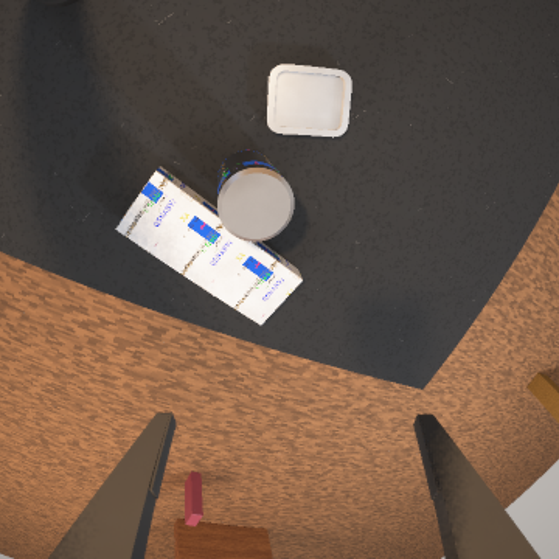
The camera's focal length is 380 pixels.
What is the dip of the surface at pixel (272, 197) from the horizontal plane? roughly 0 degrees
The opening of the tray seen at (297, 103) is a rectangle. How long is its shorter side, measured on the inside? roughly 6.2 centimeters
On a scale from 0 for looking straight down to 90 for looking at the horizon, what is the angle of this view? roughly 28 degrees
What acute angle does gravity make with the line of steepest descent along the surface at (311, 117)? roughly 90 degrees
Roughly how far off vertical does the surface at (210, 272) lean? roughly 90 degrees
